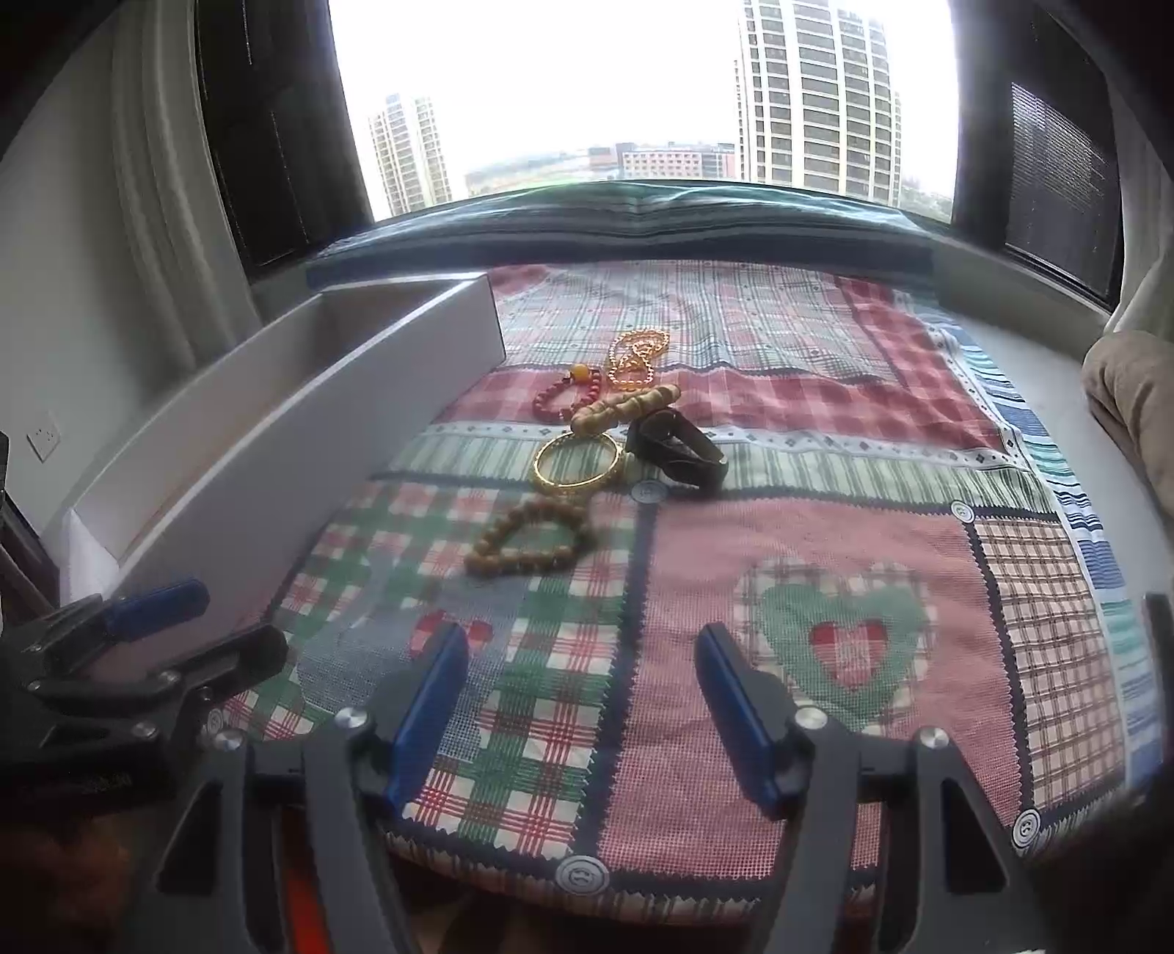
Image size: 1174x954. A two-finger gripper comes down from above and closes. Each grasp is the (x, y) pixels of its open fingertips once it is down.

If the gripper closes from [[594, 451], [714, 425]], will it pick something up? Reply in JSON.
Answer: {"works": false, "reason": "slips"}

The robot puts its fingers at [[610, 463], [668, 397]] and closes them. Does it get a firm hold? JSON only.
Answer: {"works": true}

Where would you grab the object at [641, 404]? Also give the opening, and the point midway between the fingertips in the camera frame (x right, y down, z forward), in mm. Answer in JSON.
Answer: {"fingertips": [[635, 462], [689, 405]], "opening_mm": 77, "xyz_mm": [59, -52, 308]}

